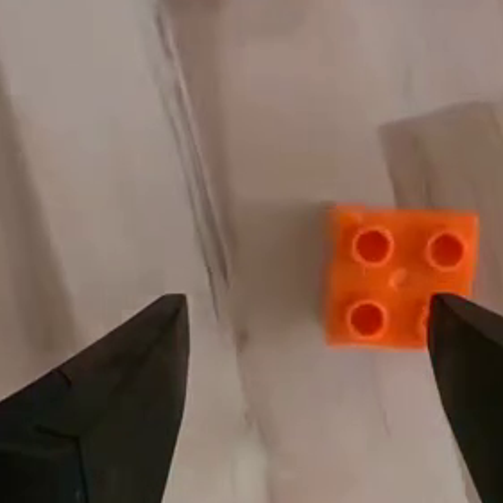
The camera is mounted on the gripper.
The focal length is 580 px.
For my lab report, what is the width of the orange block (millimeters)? About 33 mm
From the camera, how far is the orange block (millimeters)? About 130 mm
